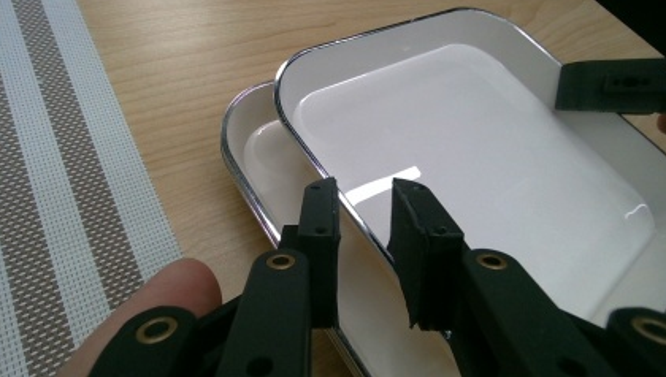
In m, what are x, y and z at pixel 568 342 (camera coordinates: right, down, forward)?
(0.033, 0.022, 0.047)

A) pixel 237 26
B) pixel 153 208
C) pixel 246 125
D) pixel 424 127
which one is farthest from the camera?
pixel 237 26

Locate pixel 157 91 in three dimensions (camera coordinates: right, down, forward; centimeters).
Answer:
(-8.2, -4.6, 16.1)

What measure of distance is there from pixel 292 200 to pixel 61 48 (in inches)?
5.16

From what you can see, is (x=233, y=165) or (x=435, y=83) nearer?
(x=233, y=165)

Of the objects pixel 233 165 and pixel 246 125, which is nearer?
pixel 233 165

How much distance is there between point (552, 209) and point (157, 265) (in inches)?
7.04

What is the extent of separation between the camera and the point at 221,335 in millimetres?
63

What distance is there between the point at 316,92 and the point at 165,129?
0.234ft

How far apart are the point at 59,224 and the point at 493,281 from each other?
0.456ft

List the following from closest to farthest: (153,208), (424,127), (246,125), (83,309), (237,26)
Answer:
(83,309), (153,208), (246,125), (424,127), (237,26)

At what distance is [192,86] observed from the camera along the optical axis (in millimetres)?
168

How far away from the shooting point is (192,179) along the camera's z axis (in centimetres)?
14.3

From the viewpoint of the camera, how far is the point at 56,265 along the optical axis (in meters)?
0.114

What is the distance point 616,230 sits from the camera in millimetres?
171

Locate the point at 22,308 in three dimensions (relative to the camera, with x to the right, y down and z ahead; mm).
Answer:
(-96, 37, 106)

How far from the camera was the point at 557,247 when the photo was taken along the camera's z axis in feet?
0.530

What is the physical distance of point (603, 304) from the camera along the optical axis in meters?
0.151

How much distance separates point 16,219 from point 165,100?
0.240 feet

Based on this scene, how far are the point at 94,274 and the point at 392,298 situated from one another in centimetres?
10.2

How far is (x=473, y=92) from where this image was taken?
0.620ft

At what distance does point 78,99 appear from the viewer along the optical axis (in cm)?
14.8
